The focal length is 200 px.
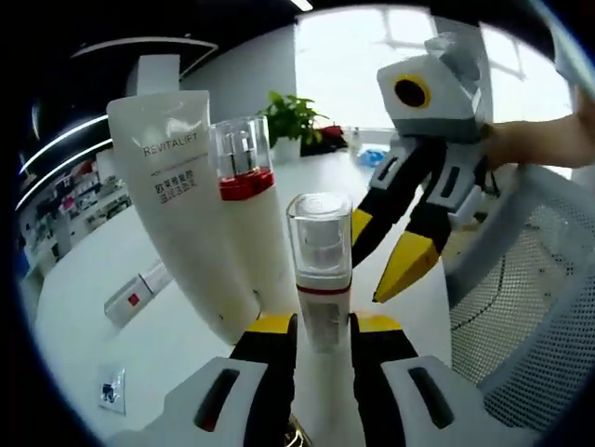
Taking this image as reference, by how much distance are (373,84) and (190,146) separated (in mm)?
2339

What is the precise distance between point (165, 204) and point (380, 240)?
5.42 inches

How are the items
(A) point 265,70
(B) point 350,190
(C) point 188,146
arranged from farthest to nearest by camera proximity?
(A) point 265,70 → (B) point 350,190 → (C) point 188,146

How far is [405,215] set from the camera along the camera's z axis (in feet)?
1.098

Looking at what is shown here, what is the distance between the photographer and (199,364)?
0.118m

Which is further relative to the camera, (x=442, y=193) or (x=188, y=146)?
(x=442, y=193)

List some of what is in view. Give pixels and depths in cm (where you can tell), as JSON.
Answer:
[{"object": "flat red-marked box", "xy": [137, 293]}, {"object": "white tube", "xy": [172, 200], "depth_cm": 6.7}, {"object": "small pump bottle", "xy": [320, 270], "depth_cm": 8.5}, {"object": "red-collared pump bottle", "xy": [249, 209], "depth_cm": 11.1}]

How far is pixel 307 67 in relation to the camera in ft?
5.740

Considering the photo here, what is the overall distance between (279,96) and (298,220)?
3.342 feet

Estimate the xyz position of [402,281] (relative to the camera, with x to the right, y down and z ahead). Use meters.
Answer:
(0.049, 0.030, 0.104)

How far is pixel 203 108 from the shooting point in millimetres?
77

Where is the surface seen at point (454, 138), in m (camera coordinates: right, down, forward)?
(0.099, -0.066, 0.106)

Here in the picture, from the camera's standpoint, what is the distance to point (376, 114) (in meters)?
1.839

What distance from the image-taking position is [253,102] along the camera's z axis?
2085 mm

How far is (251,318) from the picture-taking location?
0.402 feet

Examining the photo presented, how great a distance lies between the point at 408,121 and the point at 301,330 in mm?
194

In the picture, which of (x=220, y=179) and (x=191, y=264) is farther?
(x=220, y=179)

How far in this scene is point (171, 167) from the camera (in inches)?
2.57
